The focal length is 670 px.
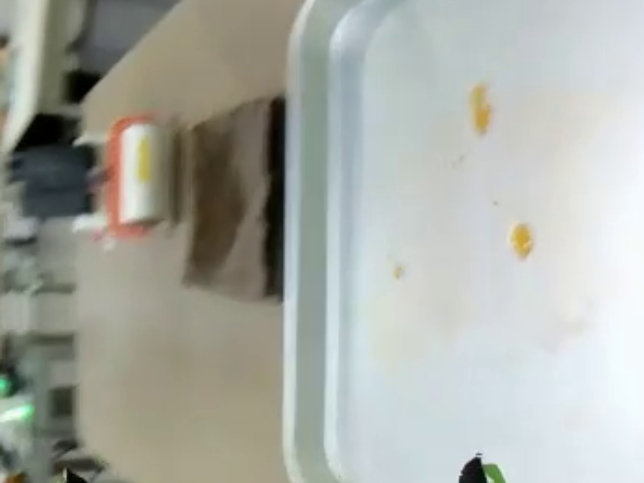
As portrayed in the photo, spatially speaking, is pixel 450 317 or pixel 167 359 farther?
pixel 167 359

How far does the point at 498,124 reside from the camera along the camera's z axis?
13.76 inches

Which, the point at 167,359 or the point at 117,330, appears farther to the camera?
the point at 117,330

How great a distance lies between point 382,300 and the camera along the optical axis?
42.3cm

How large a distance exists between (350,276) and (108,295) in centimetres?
58.7

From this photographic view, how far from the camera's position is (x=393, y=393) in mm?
409

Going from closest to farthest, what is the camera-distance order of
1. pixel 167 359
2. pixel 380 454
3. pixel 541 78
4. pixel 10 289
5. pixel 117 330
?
pixel 541 78 < pixel 380 454 < pixel 167 359 < pixel 117 330 < pixel 10 289

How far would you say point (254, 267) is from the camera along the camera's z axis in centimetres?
55.0

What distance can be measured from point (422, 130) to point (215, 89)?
31.9 centimetres

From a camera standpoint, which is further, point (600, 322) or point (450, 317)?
point (450, 317)

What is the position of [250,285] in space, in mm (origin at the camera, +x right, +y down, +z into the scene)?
(-59, 37, 559)

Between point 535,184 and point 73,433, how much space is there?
2.224m

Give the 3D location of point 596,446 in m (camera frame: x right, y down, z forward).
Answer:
(0.129, 0.092, 0.286)

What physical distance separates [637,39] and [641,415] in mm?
165

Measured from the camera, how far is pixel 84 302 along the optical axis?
1.059m

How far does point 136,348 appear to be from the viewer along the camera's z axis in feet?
2.700

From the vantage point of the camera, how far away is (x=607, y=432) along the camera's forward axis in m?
0.282

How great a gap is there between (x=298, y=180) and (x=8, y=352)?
90.36 inches

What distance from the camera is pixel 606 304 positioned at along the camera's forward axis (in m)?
0.288

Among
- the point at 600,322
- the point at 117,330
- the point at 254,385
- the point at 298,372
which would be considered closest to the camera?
the point at 600,322

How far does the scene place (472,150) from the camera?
1.194 ft

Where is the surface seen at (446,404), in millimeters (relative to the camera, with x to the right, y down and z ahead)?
(71, 91, 371)

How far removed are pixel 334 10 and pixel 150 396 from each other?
51.2cm
